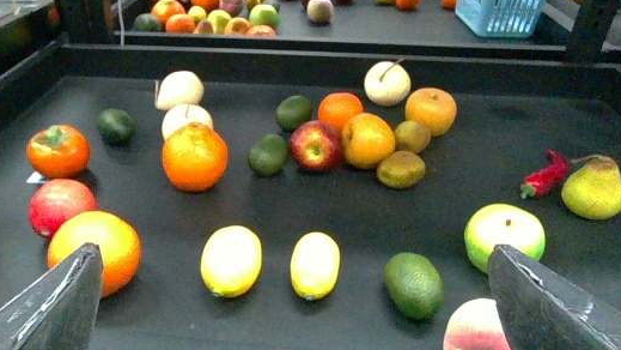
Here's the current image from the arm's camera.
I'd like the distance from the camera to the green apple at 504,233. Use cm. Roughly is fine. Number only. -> 54
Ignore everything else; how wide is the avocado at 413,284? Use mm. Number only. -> 59
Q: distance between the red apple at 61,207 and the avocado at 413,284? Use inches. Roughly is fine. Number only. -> 17
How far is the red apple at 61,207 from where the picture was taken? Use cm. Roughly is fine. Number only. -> 59
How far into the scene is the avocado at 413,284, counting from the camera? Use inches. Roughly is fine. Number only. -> 20
